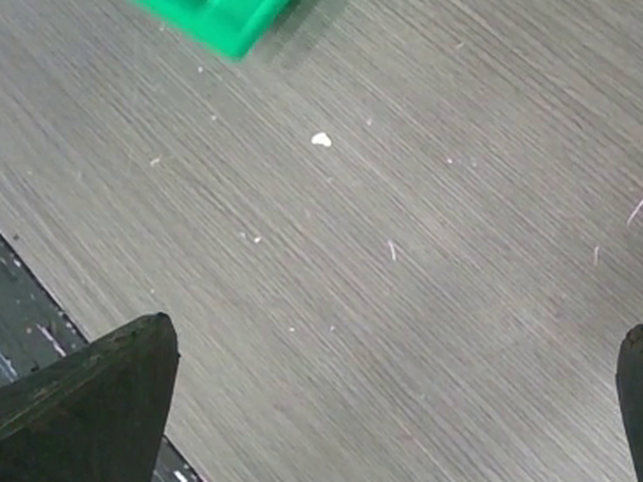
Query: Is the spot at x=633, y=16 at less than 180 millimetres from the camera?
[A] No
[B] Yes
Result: A
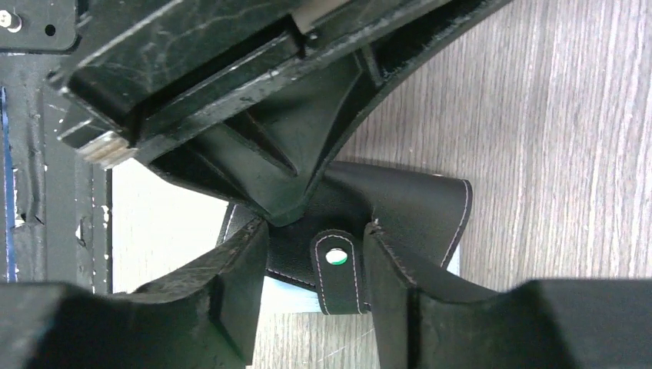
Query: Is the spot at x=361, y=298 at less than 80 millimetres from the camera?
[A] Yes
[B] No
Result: B
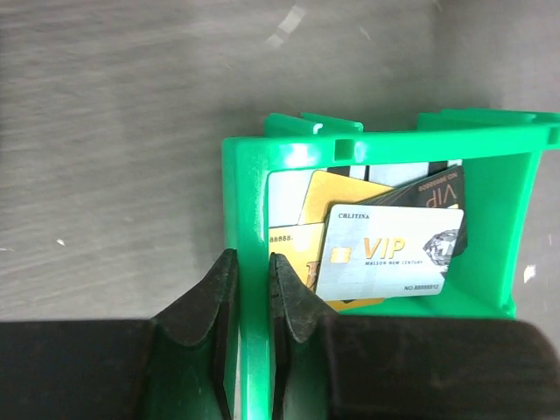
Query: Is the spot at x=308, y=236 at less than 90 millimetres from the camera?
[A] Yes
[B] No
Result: B
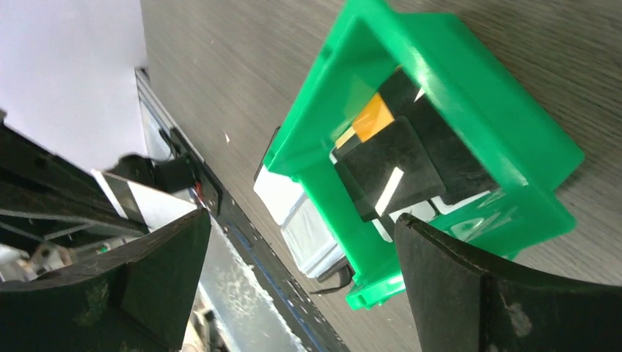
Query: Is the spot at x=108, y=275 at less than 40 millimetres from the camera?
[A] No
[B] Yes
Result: A
